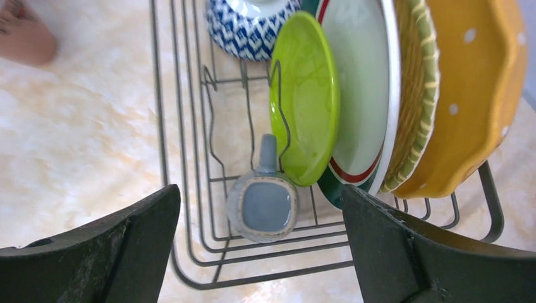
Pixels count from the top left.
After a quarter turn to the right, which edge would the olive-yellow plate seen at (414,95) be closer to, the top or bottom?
bottom
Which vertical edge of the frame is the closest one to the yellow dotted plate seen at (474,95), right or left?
right
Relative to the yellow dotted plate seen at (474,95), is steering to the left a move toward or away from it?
away from
